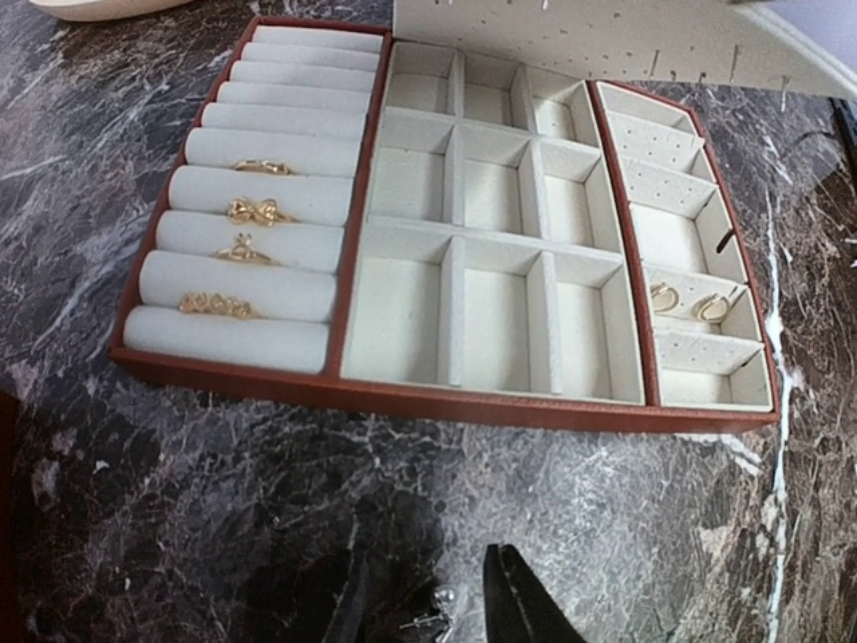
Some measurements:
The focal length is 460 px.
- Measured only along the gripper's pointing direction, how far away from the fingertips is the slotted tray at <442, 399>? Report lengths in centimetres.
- roughly 3.2 cm
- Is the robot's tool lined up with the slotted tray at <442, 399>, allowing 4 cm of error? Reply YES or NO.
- YES
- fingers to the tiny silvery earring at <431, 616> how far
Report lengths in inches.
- roughly 1.2 in
